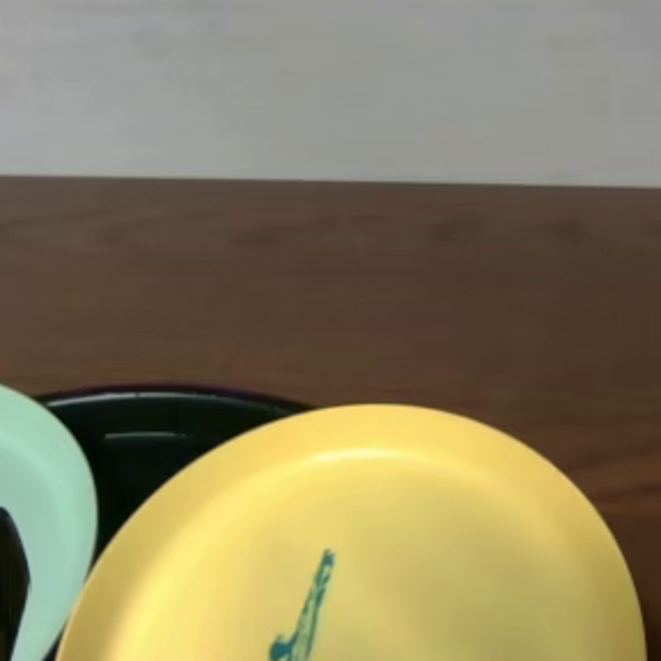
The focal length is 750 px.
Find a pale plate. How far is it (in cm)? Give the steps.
Position in the image: (368, 558)
Edge pixels: (104, 553), (620, 553)
Span in the image = 620 - 104 = 516 px
Real span ~ 17.4 cm
Distance from the camera = focal length * real span / span in the image = 750 * 17.4 / 516 = 25.3 cm
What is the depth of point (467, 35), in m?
0.550
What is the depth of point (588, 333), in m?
0.427
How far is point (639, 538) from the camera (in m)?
0.302
